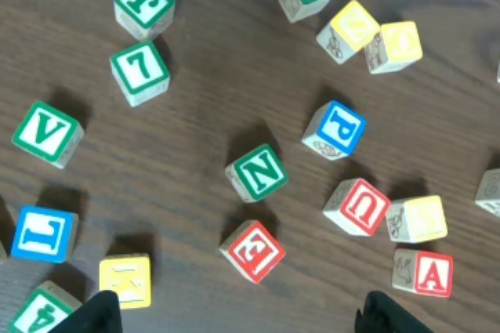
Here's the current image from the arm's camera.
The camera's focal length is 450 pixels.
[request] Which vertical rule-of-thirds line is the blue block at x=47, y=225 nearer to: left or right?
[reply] Left
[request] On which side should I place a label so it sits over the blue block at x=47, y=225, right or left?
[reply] Left
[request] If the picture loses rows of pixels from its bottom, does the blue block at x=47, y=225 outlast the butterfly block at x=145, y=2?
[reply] No
